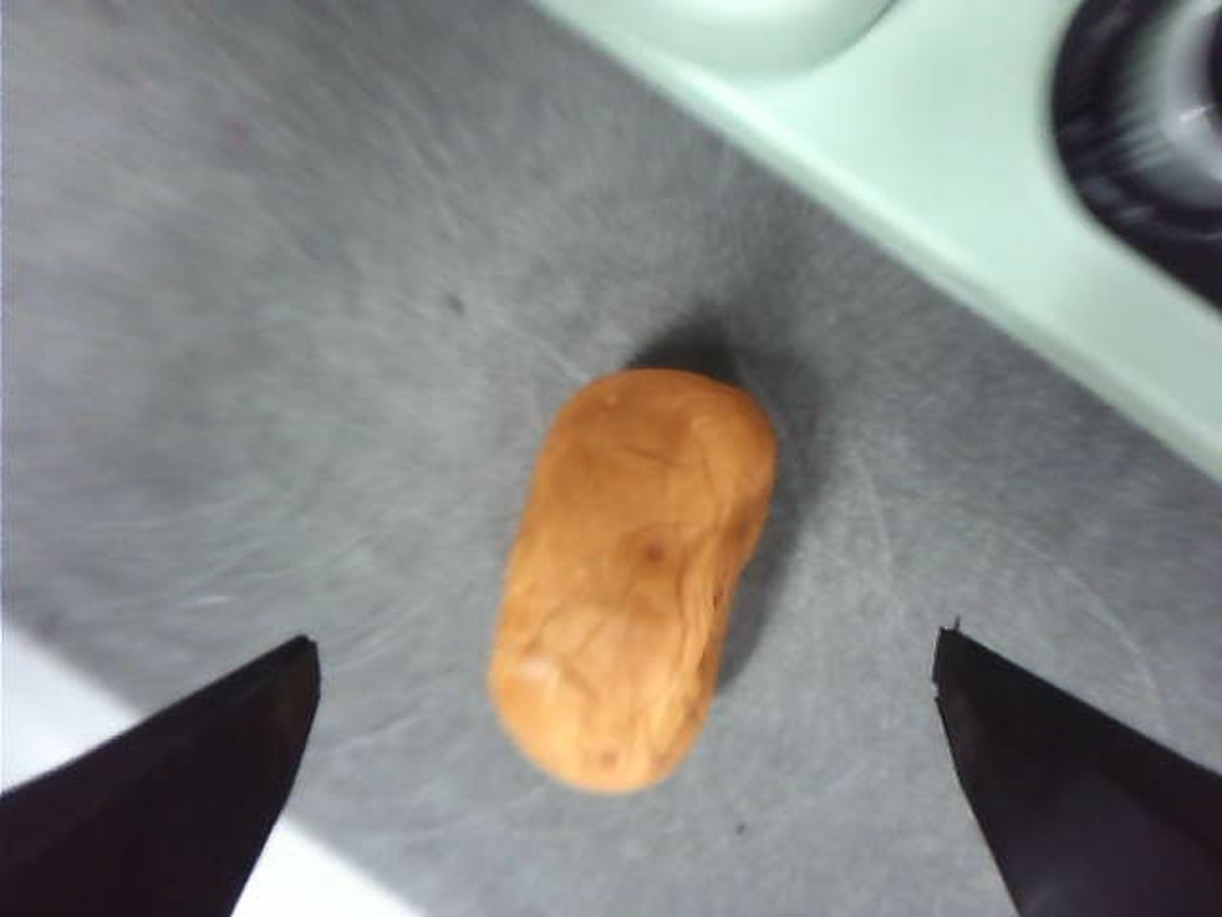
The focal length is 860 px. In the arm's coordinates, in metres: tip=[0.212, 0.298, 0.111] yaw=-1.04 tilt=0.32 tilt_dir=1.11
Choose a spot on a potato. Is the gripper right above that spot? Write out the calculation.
Potato: pixel (634, 575)
Where the gripper would land: (667, 590)
Offset right in the picture ≈ -0.007 m
Offset up in the picture ≈ 0.003 m
Picture right, in the arm's axes = (cos(yaw), sin(yaw)) = (cos(-1.04), sin(-1.04)) = (0.506, -0.862)
Picture up, in the arm's axes = (-sin(yaw), cos(yaw)) = (0.862, 0.506)
Move = offset right × picture right + offset up × picture up = -0.007 × (0.506, -0.862) + 0.003 × (0.862, 0.506) = (-0.001, 0.008) m
Target = tip + move = (0.212, 0.298) + (-0.001, 0.008) = (0.211, 0.306) m
Length of the move = √((-0.001)² + 0.008²) = 0.008 m
Lined up (within 0.02 m)? 0.008 < 0.02, so yes
